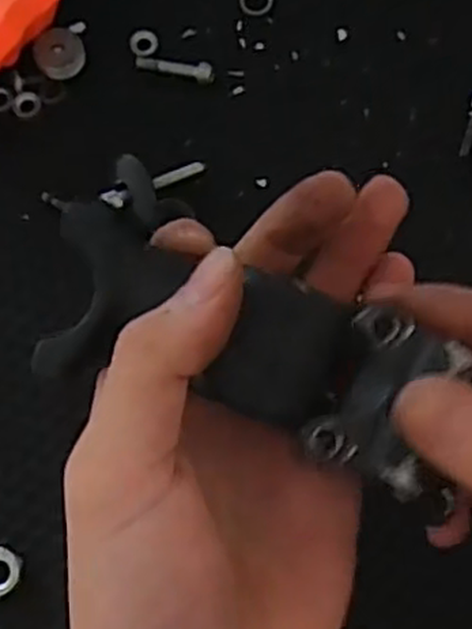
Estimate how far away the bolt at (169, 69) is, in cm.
34.9
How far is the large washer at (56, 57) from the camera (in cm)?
34.9
